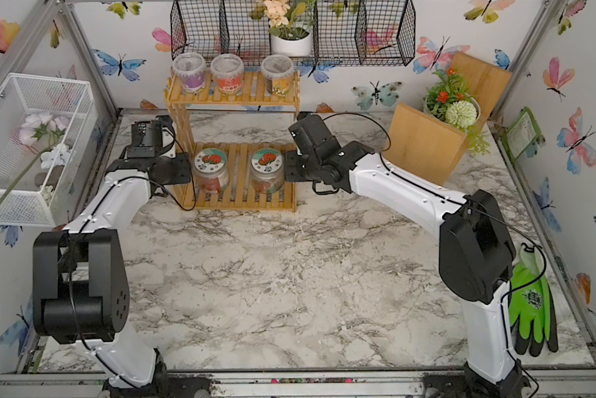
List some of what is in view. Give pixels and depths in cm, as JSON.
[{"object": "pink artificial flower stem", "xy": [38, 130], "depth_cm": 75.6}, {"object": "white pot with flowers", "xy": [287, 7], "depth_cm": 83.7}, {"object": "red green potted plant", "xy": [449, 101], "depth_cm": 93.9}, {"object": "small green framed sign", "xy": [525, 130], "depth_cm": 112.1}]
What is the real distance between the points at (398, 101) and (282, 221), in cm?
52.3
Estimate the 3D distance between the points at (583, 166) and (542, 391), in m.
0.482
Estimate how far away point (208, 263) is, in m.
0.932
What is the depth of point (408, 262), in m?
0.931
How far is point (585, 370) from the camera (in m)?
0.802
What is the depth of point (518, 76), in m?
1.128
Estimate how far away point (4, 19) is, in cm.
81.7
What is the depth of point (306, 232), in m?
0.977
